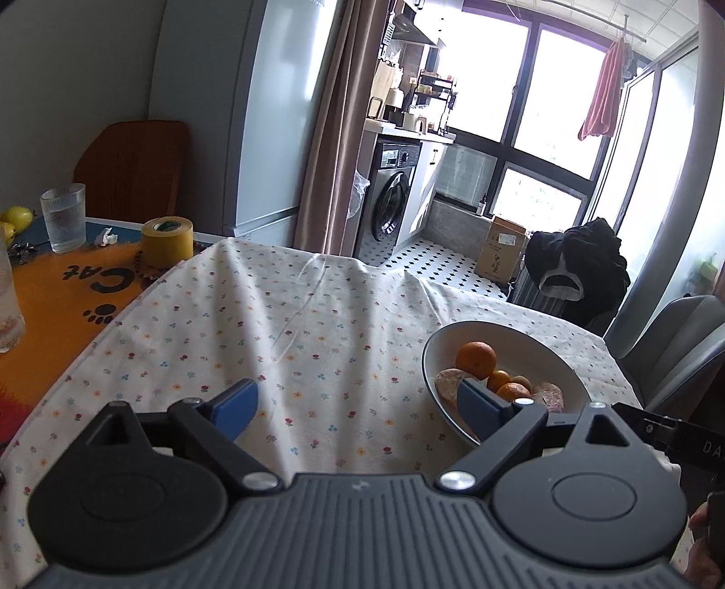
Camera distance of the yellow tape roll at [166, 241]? 39.9cm
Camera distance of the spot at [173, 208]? 85.3cm
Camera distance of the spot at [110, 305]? 32.8cm
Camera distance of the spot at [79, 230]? 40.2cm
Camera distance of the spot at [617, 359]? 102.4cm
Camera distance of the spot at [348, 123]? 111.4cm
